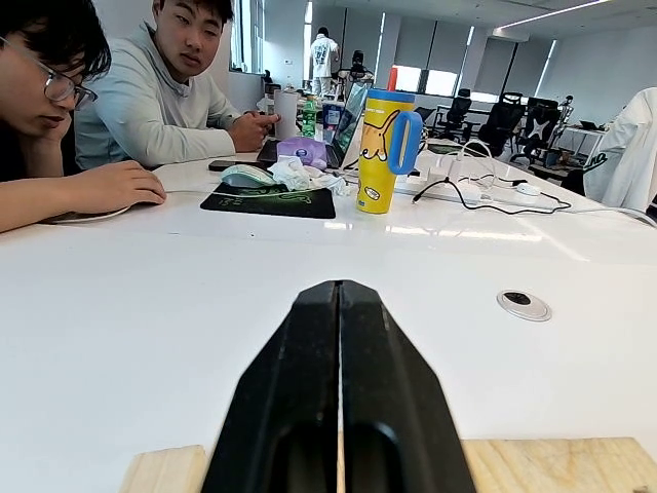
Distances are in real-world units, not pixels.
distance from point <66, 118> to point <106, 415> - 54.9 cm
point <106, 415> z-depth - 20.3 cm
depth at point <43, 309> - 28.2 cm
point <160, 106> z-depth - 87.9 cm
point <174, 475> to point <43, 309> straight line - 23.2 cm
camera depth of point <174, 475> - 15.8 cm
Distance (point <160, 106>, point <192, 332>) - 87.2 cm
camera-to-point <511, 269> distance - 45.3 cm
